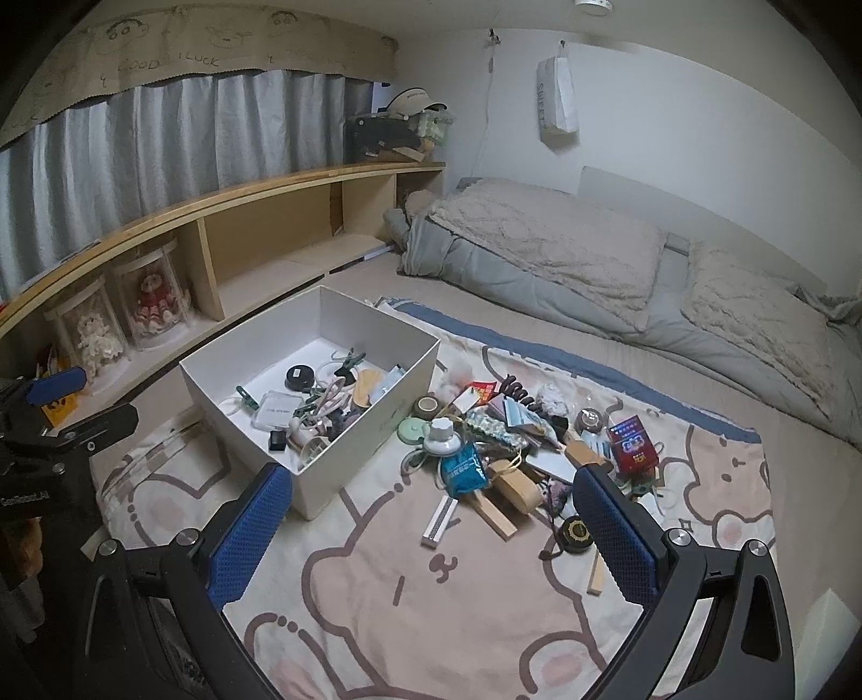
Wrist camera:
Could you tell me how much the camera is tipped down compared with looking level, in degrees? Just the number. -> 33
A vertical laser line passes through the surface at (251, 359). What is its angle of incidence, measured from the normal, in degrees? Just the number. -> 83
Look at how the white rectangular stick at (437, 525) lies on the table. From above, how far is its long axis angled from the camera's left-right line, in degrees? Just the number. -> 66
